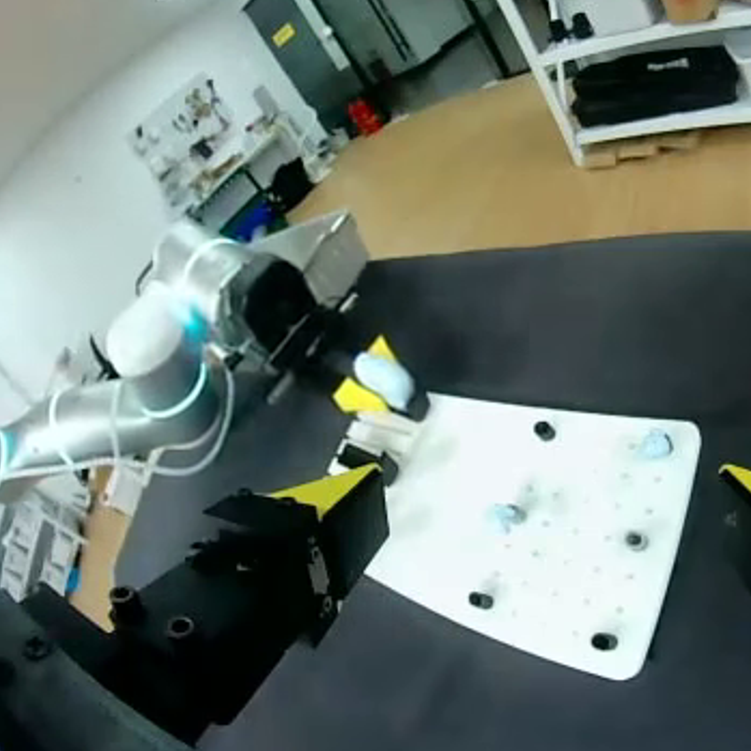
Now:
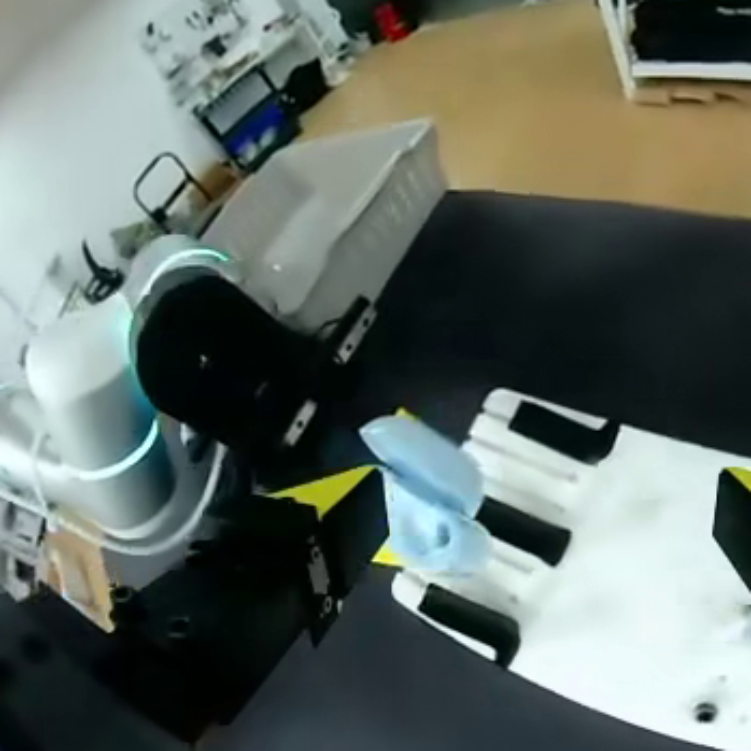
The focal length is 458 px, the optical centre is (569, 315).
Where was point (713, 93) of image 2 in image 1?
[655, 147]
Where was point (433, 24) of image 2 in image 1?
[404, 115]
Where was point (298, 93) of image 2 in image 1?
[283, 192]
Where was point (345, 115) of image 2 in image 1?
[329, 209]
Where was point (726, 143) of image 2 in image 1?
[669, 192]
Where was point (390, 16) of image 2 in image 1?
[363, 110]
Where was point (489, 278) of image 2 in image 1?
[388, 316]
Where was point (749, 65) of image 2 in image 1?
[684, 114]
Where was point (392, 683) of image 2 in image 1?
hidden
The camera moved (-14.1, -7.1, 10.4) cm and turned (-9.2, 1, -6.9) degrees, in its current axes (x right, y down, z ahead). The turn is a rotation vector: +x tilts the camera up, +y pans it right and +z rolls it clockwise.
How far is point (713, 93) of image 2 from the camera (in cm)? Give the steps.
In image 1: (655, 147)
Lens distortion: too large to triangulate
Depth ~ 165.1 cm
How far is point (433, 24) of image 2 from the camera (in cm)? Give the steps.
In image 1: (404, 115)
Lens distortion: too large to triangulate
Depth ~ 353.4 cm
